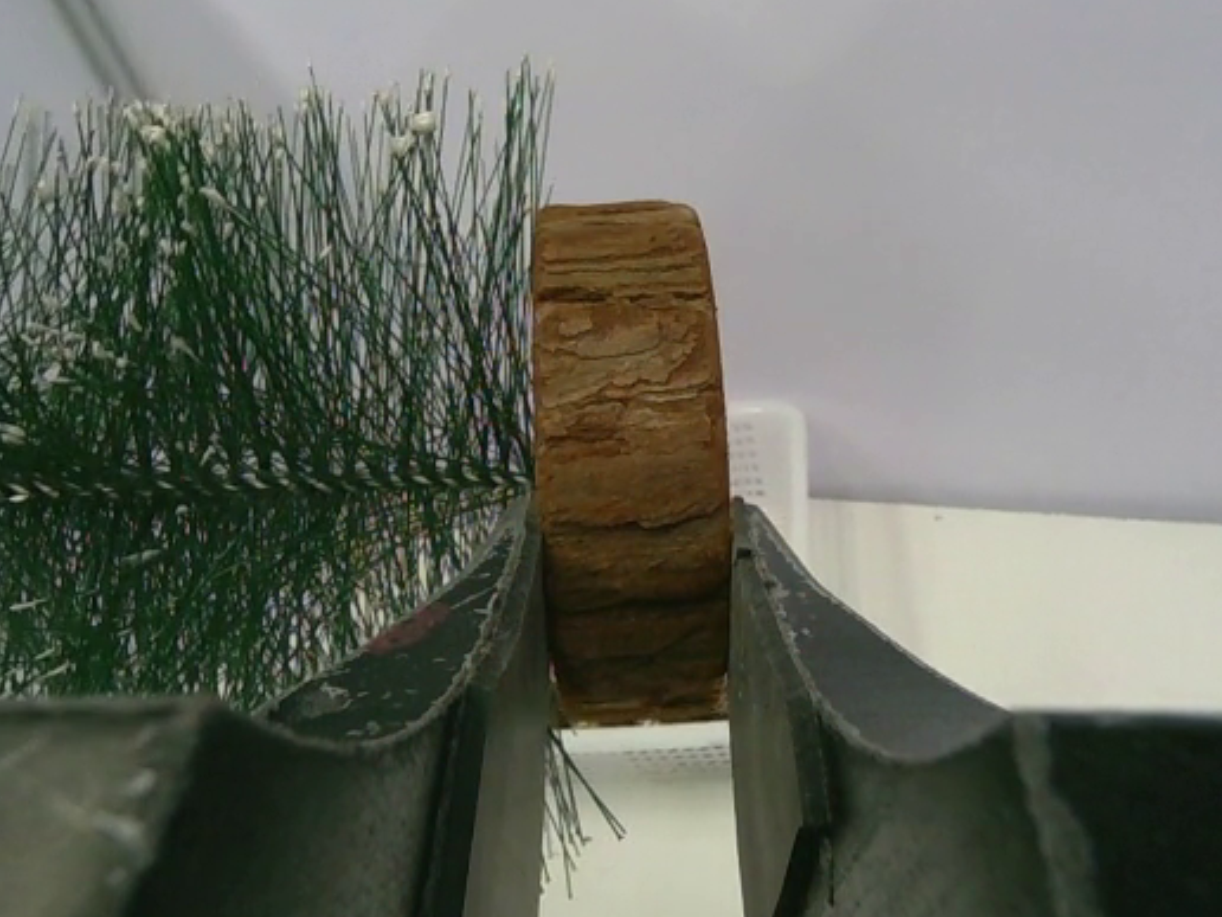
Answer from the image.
<question>Give me the width of the round wooden disc, please. (Unit: centimeters) Just the number.</question>
<answer>2.6</answer>
<question>Camera-to-round wooden disc range in centimeters? Just the number.</question>
<answer>12.4</answer>
<question>Let me know the length of the round wooden disc. (Unit: centimeters) Just the number.</question>
<answer>7.5</answer>
